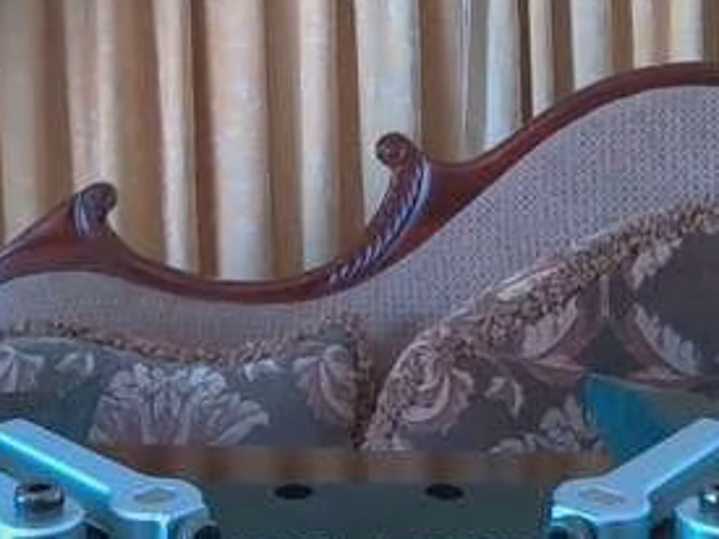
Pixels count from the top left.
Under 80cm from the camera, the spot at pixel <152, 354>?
No
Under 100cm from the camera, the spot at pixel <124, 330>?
No
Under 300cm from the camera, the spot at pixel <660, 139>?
Yes
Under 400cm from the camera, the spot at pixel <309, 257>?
Yes
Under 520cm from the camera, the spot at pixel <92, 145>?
Yes
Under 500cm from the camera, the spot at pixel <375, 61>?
Yes
